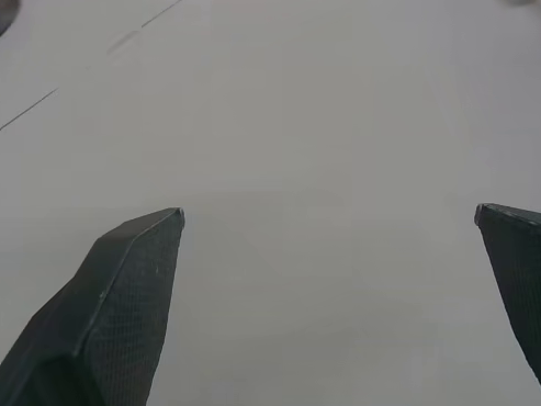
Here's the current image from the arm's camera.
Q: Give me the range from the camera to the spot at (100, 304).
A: 2.4 in.
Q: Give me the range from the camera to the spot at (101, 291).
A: 2.5 in.
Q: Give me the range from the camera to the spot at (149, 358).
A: 3.1 in.
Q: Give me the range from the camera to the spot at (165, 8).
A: 12.3 in.
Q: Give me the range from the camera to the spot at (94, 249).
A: 2.9 in.
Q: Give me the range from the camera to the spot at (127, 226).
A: 3.4 in.
